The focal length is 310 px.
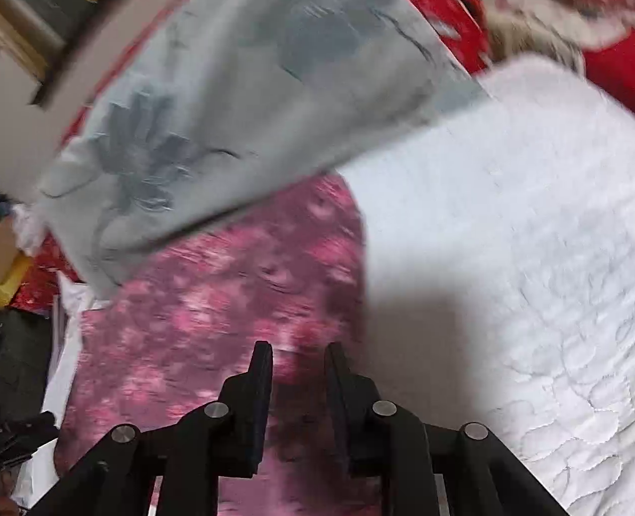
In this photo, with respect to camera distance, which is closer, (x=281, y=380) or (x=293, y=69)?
(x=281, y=380)

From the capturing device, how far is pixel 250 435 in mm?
70

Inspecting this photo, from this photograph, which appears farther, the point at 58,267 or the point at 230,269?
the point at 58,267

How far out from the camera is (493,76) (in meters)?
0.259

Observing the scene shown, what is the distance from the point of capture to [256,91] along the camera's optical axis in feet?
0.905

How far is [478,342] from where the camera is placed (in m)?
0.141

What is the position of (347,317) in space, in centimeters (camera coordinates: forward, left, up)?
(18.9, -1.9, -3.7)

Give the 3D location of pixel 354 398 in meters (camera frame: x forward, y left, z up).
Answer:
(0.085, -0.012, -0.042)

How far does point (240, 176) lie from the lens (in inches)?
12.85

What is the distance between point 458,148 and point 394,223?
0.293 ft

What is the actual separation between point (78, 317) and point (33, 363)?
0.615 ft

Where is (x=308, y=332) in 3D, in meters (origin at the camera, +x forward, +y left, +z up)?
(0.192, 0.005, -0.047)

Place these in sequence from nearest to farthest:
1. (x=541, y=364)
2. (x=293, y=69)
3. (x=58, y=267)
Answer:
(x=541, y=364) → (x=293, y=69) → (x=58, y=267)

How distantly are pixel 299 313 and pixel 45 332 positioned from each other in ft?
2.688

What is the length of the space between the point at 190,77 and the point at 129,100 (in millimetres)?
101

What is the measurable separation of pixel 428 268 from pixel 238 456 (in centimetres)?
15.6

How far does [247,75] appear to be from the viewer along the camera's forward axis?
0.878 ft

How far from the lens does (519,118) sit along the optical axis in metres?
0.205

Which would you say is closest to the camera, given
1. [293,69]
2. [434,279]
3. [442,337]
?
[442,337]

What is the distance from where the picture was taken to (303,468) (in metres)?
0.132

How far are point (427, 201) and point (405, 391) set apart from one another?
0.135 m

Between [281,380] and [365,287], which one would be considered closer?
[281,380]

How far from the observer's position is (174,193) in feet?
1.122
